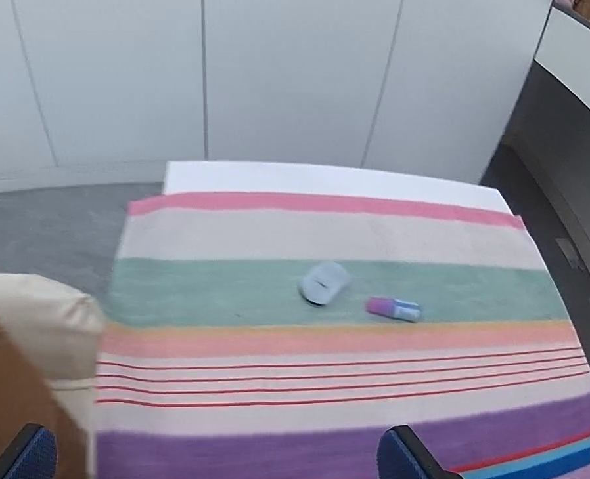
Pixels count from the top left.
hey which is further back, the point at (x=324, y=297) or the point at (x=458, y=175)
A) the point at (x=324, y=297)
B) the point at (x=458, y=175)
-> B
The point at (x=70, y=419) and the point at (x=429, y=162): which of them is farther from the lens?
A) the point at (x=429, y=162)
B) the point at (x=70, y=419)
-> A
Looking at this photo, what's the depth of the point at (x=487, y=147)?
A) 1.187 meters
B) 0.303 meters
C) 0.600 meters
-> A
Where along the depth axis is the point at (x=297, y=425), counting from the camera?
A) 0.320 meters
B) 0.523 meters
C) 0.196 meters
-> A
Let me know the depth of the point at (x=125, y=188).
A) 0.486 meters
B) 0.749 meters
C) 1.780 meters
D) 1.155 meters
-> D
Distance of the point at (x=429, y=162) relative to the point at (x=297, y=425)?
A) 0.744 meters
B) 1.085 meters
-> B
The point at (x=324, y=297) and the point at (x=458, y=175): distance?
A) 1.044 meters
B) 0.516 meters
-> A
